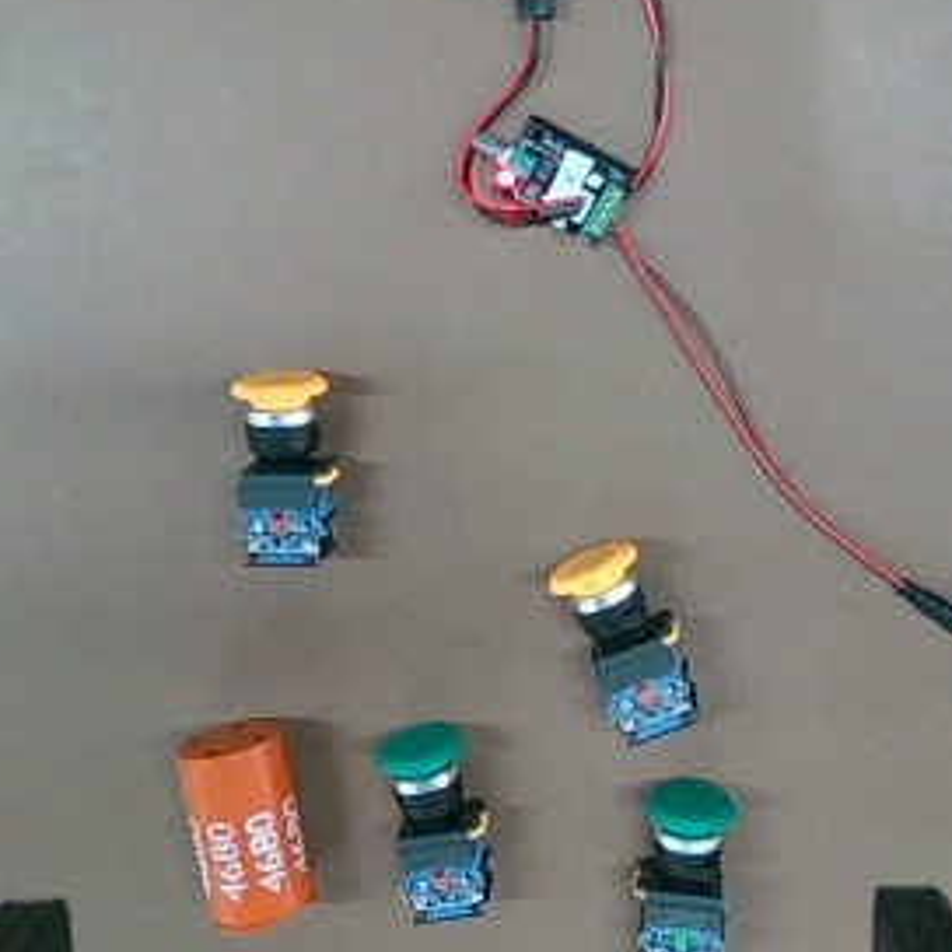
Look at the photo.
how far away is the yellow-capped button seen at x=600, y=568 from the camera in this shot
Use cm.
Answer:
Depth: 55 centimeters.
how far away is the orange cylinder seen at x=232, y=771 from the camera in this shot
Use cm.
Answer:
Depth: 57 centimeters.
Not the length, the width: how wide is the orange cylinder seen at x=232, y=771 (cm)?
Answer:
roughly 4 centimeters
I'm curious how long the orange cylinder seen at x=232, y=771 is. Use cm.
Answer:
Looks like 9 centimeters.
